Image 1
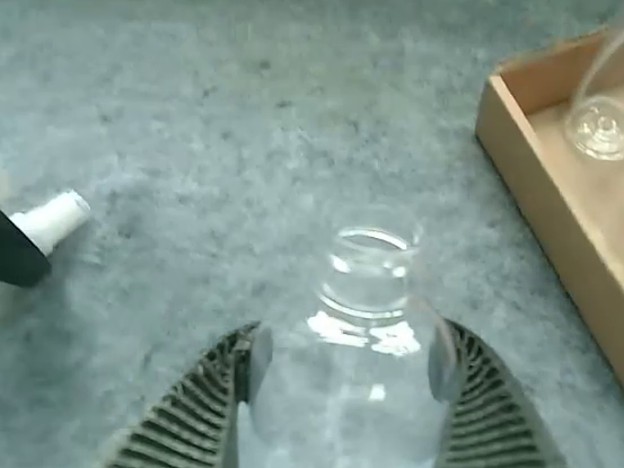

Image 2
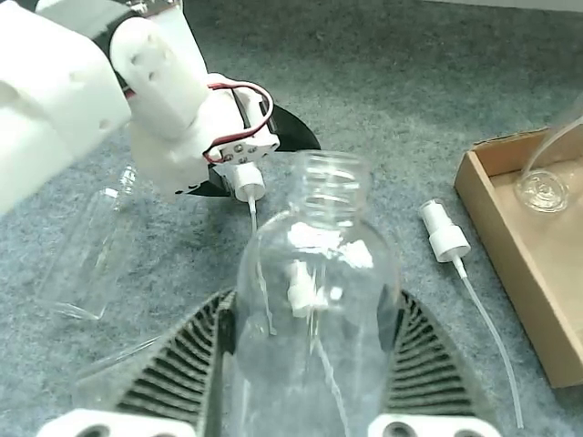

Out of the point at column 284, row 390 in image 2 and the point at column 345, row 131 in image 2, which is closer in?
point at column 284, row 390 in image 2

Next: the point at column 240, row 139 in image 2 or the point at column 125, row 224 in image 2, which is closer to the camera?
point at column 240, row 139 in image 2

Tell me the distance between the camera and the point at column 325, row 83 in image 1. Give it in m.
0.276

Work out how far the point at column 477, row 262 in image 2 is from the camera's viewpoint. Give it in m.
0.285

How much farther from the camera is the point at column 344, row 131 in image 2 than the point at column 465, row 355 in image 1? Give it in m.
0.237

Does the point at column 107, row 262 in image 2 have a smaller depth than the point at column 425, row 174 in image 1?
No.

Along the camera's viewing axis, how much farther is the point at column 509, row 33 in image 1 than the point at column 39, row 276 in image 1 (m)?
0.066

